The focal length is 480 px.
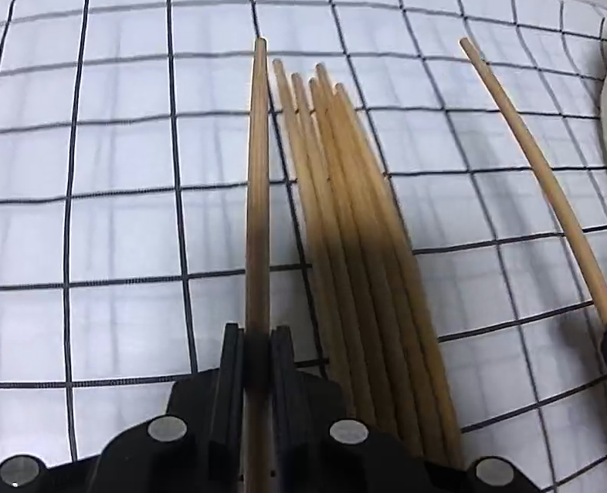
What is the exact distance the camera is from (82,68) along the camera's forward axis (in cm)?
20.6

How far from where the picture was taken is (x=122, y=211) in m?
0.18

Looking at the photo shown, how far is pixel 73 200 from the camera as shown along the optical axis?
0.18 meters

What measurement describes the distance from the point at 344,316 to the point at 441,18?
20.7cm

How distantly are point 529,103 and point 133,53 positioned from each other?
23.2cm

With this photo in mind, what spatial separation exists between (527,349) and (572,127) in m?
0.16

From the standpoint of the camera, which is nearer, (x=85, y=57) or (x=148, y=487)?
(x=148, y=487)

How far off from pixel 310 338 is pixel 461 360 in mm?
65

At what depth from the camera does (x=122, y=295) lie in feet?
0.56

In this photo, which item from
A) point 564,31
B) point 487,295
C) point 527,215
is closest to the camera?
point 487,295

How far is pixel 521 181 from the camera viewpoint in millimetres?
232

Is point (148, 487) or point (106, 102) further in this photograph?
point (106, 102)

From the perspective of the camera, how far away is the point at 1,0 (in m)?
0.21

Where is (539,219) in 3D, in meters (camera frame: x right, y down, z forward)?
(0.123, -0.013, 0.225)

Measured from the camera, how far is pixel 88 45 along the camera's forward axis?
211mm

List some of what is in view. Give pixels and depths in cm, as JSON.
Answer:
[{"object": "checked cloth", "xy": [26, 167], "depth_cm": 18.1}]

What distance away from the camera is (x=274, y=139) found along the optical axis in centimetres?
21.2

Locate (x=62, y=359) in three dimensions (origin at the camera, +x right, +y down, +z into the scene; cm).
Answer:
(-8.8, 4.3, 15.5)
